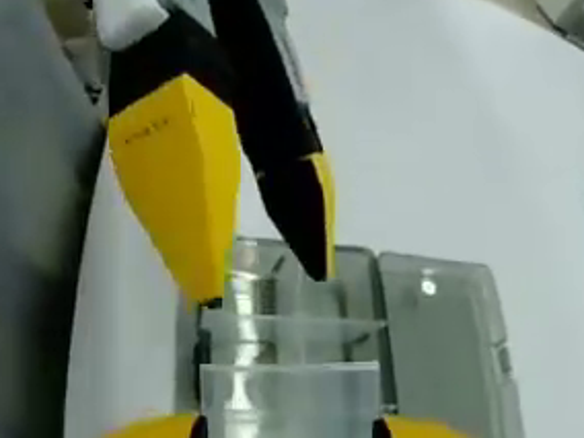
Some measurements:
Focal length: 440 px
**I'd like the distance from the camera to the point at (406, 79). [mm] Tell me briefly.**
The estimated depth of the point at (406, 79) from the camera is 495 millimetres.

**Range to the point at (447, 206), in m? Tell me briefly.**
Seen from the camera, the point at (447, 206) lies at a depth of 0.402 metres.

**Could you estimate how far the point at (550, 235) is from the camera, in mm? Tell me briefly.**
The estimated depth of the point at (550, 235) from the camera is 433 millimetres.

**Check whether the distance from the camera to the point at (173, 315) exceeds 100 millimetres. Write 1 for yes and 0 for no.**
1

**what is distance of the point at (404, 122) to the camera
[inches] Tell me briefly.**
Looking through the camera, the point at (404, 122) is about 17.7 inches away.

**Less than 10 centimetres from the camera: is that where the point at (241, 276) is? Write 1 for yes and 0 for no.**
0

